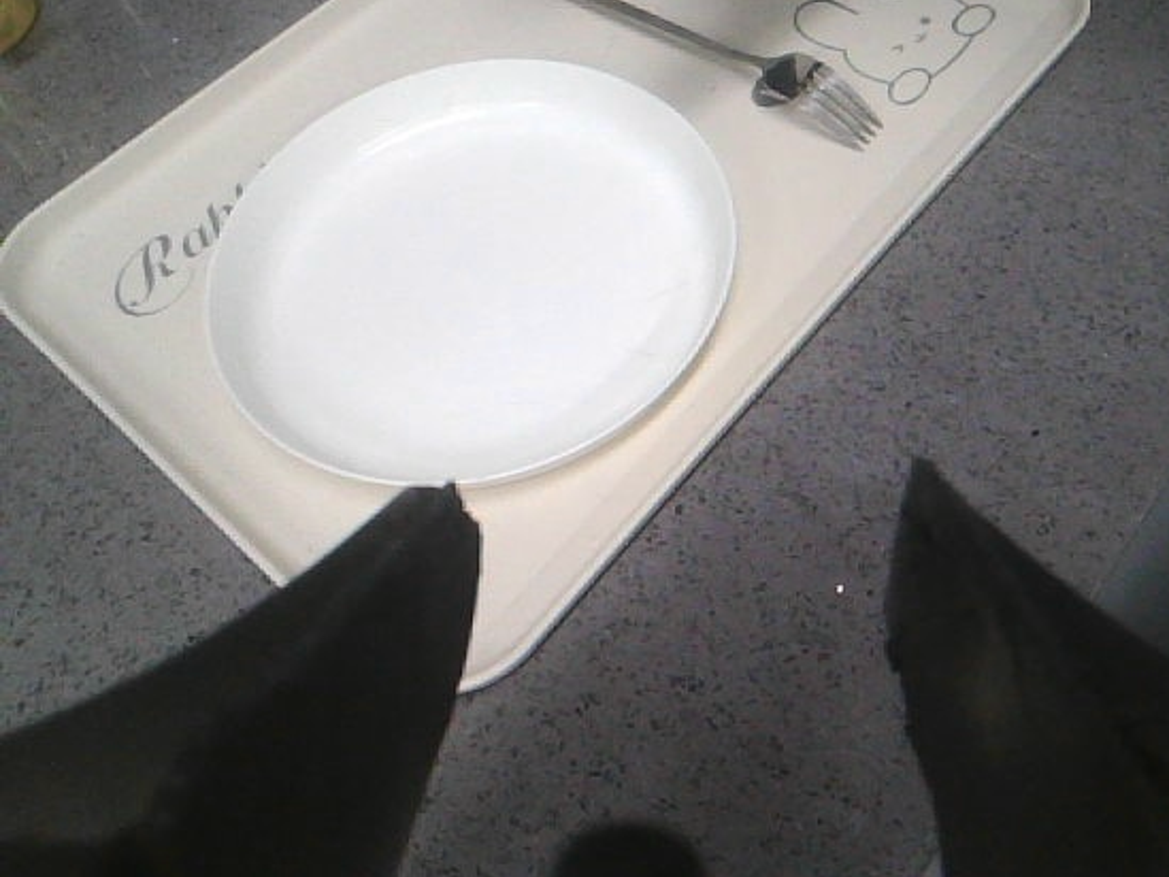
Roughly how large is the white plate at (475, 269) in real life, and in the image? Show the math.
Real size ≈ 18.2 cm
Edges: (211, 271), (731, 271)
Apparent size = 731 - 211 = 520 px
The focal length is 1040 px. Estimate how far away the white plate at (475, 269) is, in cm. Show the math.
Distance from the camera = focal length × real size / apparent size = 1040 × 18.2 / 520 = 36.4 cm
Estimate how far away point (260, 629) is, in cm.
8.2
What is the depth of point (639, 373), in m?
0.349
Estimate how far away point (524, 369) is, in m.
0.354
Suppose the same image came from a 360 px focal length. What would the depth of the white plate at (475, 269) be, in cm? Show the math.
Distance from the camera = focal length × real size / apparent size = 360 × 18.2 / 520 = 12.6 cm
